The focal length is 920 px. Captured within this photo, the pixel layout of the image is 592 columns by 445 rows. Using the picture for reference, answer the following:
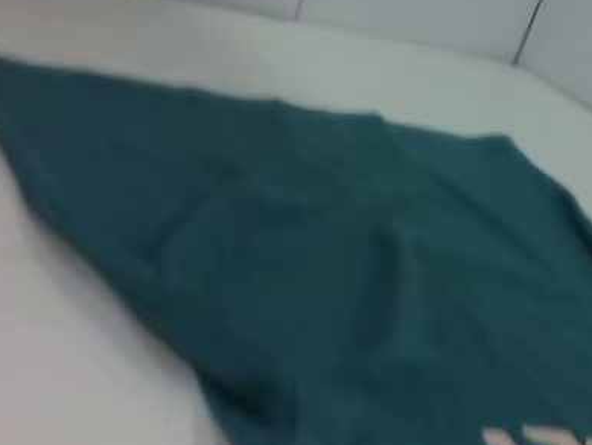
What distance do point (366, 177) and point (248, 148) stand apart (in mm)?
95

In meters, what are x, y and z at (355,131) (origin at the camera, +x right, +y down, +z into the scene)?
(0.053, -0.081, 0.827)

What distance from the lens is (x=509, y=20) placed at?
1.328m

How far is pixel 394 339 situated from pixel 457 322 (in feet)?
0.212

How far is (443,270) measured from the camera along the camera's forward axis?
0.618m

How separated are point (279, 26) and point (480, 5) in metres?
0.336

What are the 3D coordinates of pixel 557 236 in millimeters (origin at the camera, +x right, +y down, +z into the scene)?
(214, 12, 749)

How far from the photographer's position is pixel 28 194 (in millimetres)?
536

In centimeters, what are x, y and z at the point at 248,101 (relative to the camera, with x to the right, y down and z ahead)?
(-4.1, -10.6, 81.2)

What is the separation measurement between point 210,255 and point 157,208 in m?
0.058

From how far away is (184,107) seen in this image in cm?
74.5

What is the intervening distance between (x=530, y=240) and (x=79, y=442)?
1.475 feet

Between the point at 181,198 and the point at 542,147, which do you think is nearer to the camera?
the point at 181,198

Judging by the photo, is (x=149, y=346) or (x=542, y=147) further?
(x=542, y=147)

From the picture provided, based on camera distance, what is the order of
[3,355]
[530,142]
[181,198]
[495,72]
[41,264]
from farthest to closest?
[495,72] → [530,142] → [181,198] → [41,264] → [3,355]

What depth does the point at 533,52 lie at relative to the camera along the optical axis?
1347 mm

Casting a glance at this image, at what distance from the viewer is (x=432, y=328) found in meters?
0.541

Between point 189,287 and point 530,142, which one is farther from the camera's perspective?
point 530,142

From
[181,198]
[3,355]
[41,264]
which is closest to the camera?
[3,355]

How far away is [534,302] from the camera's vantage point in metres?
0.619

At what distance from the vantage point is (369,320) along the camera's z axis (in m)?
0.523

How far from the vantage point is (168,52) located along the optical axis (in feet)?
2.865

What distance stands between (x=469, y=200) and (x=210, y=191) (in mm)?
246
